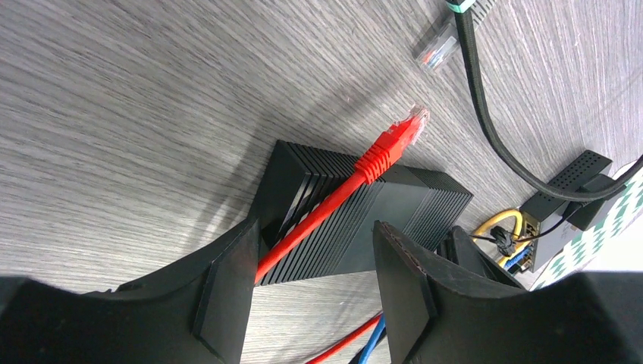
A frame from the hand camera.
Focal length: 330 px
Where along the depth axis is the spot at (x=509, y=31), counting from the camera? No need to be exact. 18 cm
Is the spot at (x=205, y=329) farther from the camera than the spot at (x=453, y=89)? no
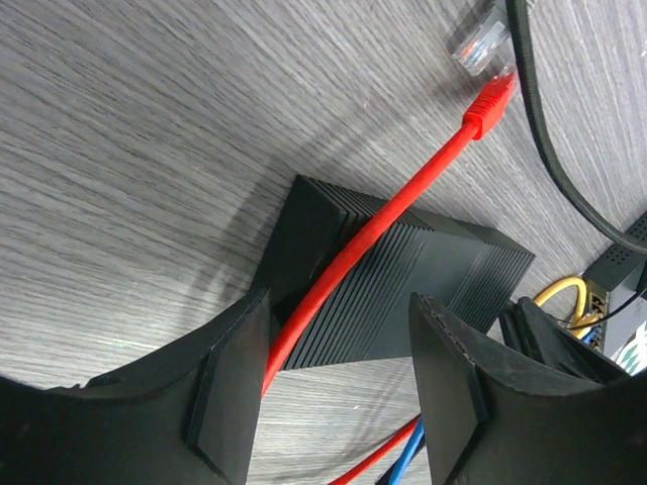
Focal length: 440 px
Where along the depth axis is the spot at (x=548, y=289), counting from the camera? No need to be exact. 32 cm
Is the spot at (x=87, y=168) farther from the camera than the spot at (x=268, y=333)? no
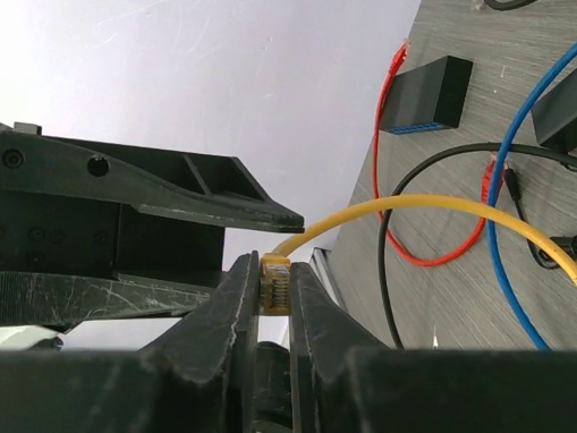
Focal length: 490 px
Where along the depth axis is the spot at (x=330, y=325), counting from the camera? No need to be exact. 9 cm
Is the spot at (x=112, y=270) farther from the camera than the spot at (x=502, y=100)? no
